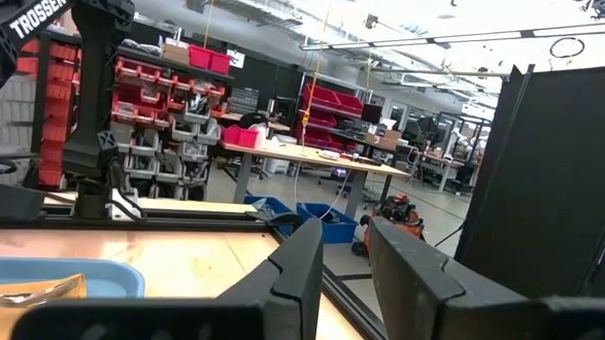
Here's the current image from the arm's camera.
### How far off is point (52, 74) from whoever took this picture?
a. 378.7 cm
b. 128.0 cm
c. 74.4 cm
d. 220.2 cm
d.

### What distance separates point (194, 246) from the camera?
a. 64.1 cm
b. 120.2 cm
a.

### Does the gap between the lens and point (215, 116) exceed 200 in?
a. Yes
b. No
b.

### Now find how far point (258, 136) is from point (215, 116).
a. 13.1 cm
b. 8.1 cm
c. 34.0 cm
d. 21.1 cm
c.

